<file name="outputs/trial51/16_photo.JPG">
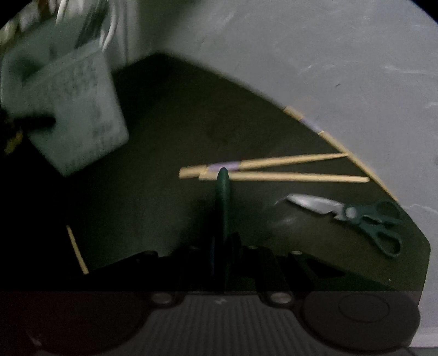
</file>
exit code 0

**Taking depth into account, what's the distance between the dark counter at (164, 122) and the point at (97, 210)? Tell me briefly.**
Estimated: 0.148 m.

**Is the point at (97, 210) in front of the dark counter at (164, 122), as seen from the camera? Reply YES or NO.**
YES

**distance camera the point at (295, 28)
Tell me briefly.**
0.173 m from the camera.

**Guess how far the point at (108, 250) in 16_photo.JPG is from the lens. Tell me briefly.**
Roughly 0.187 m from the viewpoint.

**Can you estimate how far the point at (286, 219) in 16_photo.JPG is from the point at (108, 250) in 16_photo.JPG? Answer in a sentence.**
It's about 0.200 m.

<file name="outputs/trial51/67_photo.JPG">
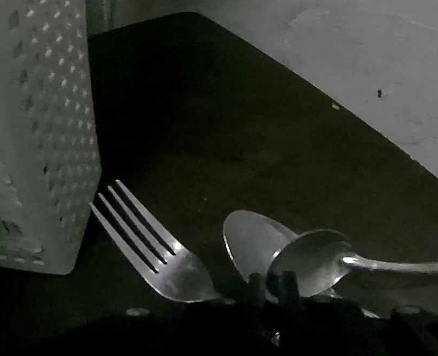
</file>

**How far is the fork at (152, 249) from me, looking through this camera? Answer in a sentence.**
I'd estimate 0.201 m.

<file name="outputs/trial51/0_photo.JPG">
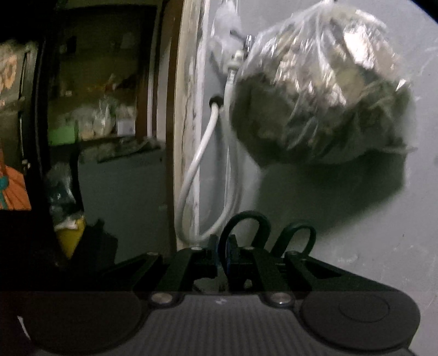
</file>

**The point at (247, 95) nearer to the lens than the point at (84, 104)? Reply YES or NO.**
YES

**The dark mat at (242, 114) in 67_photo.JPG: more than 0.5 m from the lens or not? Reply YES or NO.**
NO

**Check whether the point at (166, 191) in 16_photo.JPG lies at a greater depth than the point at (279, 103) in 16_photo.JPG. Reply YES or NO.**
NO

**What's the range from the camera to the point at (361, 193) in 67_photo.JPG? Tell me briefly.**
Close to 0.230 m.

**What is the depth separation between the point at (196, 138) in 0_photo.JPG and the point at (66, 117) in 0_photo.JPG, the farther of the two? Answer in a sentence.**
That's about 0.609 m.

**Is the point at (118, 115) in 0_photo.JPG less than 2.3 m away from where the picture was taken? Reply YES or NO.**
YES

